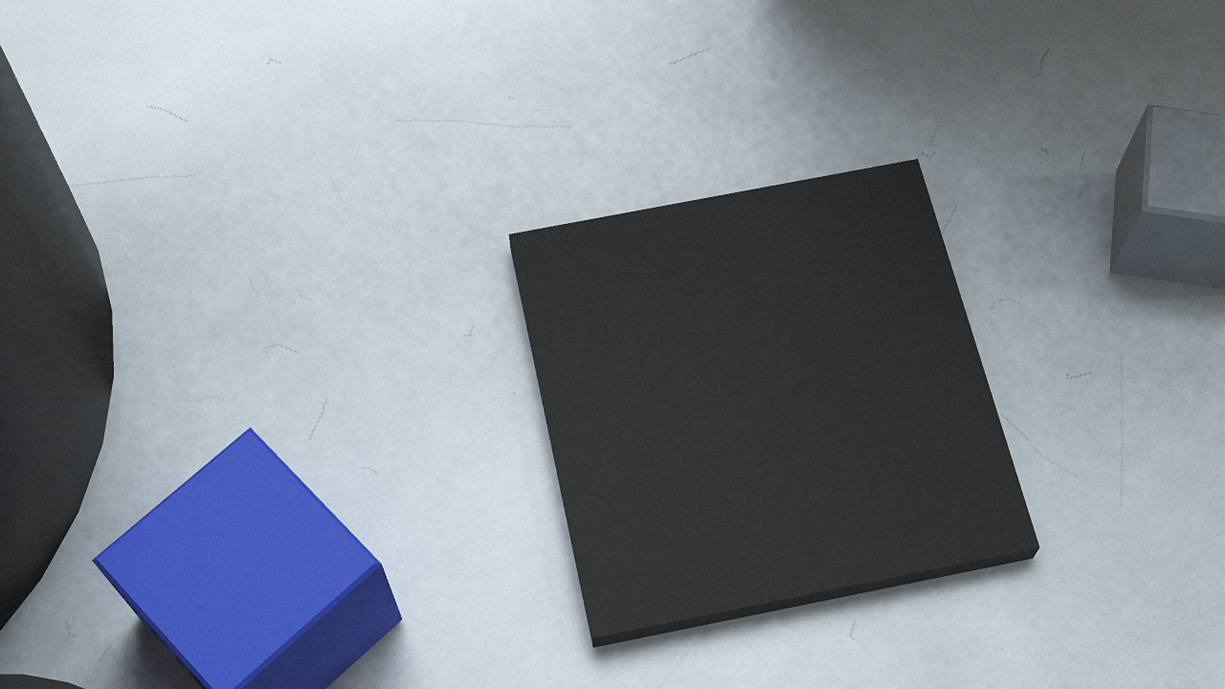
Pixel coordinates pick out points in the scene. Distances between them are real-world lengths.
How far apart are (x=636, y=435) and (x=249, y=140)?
125mm

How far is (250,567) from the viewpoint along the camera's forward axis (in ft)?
1.245

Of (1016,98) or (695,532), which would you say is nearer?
(695,532)

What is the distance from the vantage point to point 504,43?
479 mm

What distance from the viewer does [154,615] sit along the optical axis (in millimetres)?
375

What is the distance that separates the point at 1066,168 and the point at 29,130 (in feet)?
0.793

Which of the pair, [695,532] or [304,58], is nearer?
[695,532]

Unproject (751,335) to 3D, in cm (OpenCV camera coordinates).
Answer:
(3.2, -0.2, 43.7)

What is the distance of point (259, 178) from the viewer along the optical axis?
18.24 inches

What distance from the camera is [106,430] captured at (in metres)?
0.436

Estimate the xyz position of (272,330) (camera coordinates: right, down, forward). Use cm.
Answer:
(-8.0, -0.3, 44.6)

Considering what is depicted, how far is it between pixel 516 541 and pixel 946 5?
178 mm

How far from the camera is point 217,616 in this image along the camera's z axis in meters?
0.375

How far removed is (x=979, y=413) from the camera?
0.428 meters

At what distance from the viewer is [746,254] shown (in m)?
0.445

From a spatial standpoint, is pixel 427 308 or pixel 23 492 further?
pixel 427 308
